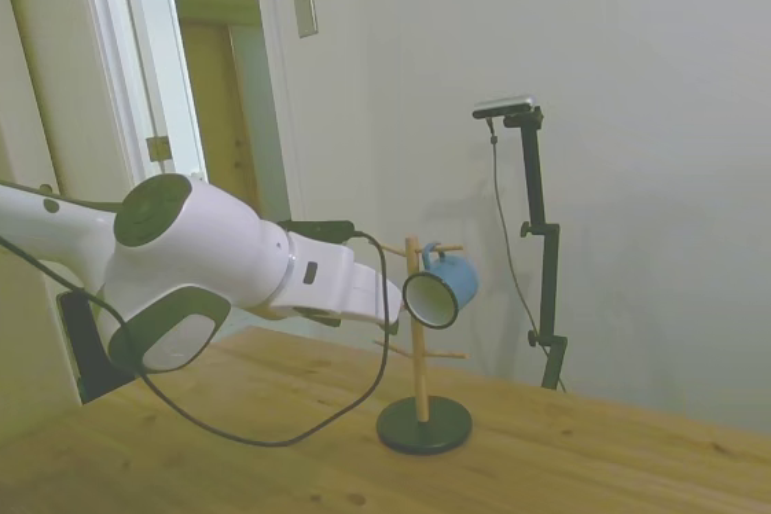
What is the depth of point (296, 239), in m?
0.517
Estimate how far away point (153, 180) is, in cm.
43.4
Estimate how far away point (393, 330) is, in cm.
64.3
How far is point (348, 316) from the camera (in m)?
0.563
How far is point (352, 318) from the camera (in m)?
0.565
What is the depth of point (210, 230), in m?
0.419
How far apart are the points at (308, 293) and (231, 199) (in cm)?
11.1
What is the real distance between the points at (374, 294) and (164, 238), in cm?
20.7
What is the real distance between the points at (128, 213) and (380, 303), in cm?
24.1
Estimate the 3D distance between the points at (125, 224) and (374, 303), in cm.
23.3
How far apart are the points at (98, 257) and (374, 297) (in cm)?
26.1
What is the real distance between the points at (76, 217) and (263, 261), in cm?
19.8
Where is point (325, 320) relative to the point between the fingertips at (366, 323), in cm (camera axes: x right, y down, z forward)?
-5.3, -0.4, -0.5
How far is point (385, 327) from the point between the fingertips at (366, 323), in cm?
7.2
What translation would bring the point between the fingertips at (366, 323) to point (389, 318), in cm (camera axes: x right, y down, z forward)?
1.3, -2.2, -15.3
